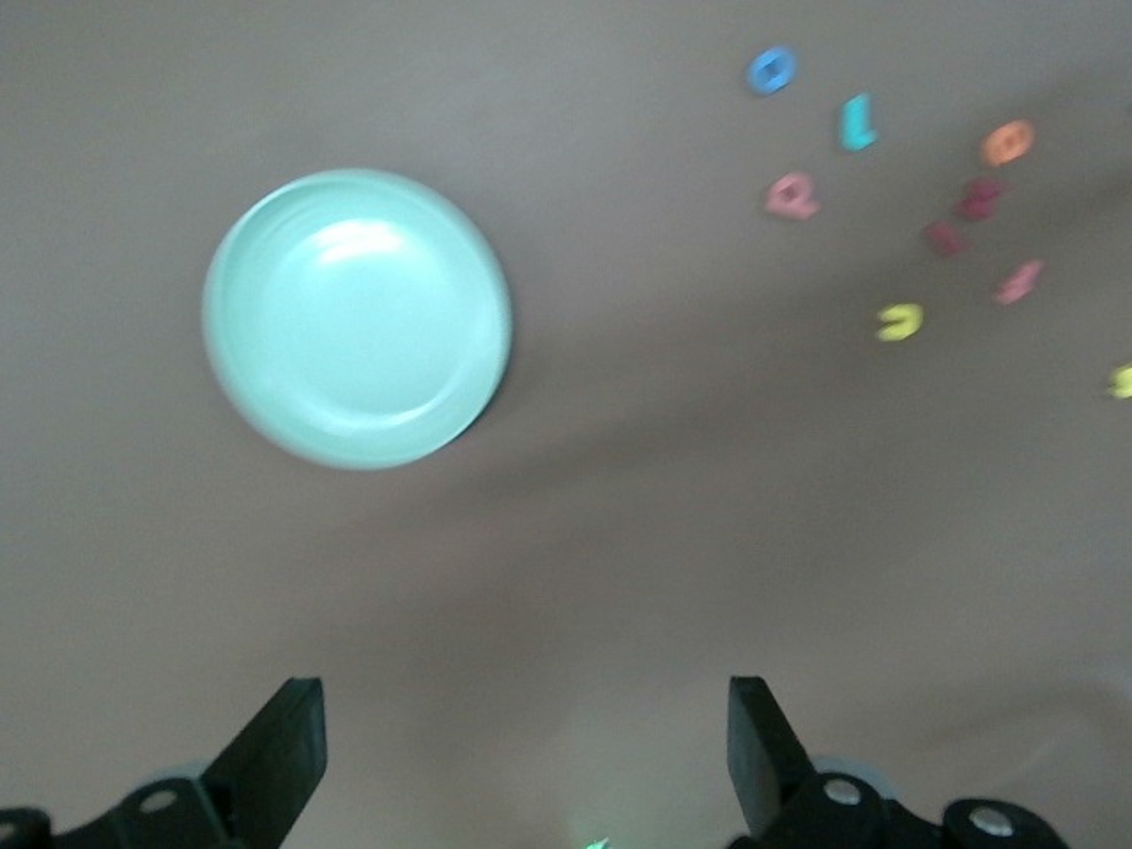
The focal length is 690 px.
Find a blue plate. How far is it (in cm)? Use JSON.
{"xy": [359, 308], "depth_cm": 47.9}
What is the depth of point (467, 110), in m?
0.452
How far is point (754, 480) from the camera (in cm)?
54.8
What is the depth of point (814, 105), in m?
0.470
